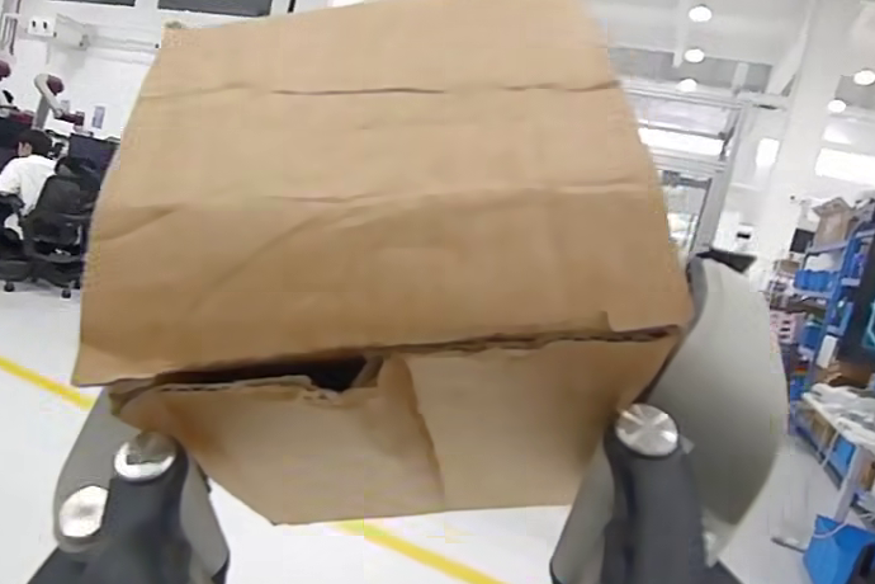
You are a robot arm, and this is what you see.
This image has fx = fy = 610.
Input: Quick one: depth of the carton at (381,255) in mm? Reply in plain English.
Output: Estimated at 82 millimeters.
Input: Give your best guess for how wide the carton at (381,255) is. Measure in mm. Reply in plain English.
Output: Around 81 millimeters across.
